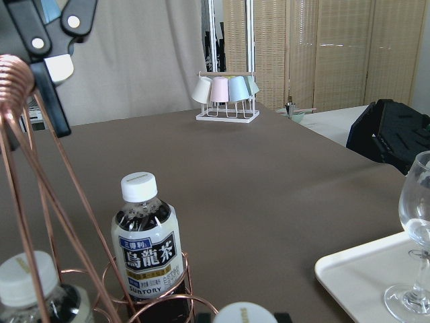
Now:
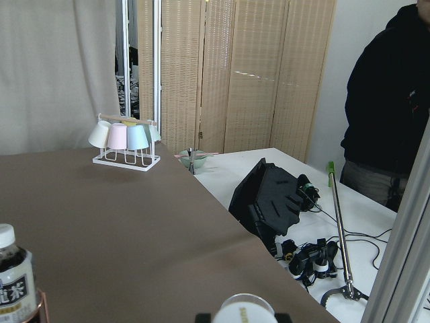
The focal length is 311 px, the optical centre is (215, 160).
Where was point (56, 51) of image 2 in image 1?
[150, 28]
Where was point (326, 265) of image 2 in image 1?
out of view
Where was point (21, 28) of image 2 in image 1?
[120, 10]
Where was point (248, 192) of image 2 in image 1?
[368, 128]
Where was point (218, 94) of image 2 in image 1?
[306, 57]
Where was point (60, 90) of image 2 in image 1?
[155, 66]
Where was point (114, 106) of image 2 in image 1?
hidden
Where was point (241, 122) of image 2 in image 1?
[330, 87]
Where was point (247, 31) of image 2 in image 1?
out of view
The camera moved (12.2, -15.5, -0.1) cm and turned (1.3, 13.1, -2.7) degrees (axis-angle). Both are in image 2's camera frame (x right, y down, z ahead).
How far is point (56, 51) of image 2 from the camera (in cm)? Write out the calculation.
In image 1: (150, 28)
Lens distortion: small
Corrected for the turn = (150, 28) rotated by (-1.3, -13.1, 2.7) degrees = (79, 22)
Parallax in y = 22 - 51 = -29 px
Pixels from centre = 22 - 160 = -138 px
Depth = (focal length * move down - pixels from centre * move ahead) / parallax = (311 * (-15.5) - (-138) * (-0.1)) / (-29) = (-4820.5 - 13.8) / (-29) = -4834.3 / (-29) = 166.7 cm
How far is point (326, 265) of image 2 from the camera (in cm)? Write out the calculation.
In image 1: out of view, so can't triangulate
Depth by eye ≈ 76.5 cm
